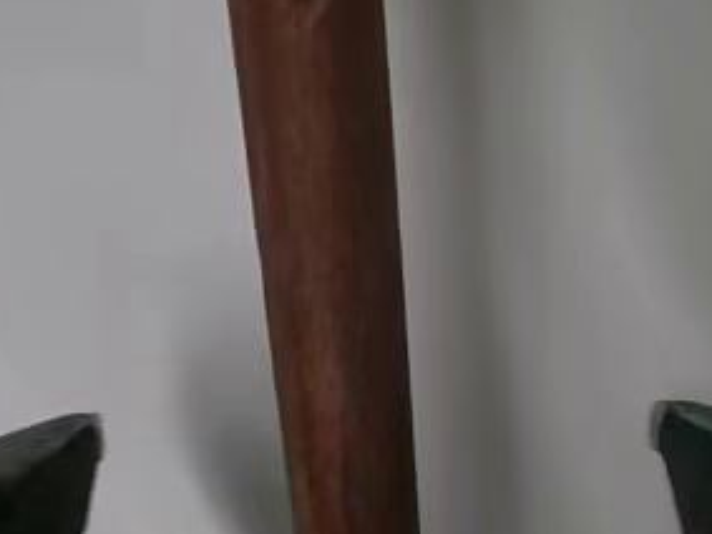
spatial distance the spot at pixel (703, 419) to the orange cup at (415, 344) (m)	not in frame
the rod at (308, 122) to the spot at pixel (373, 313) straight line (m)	0.018
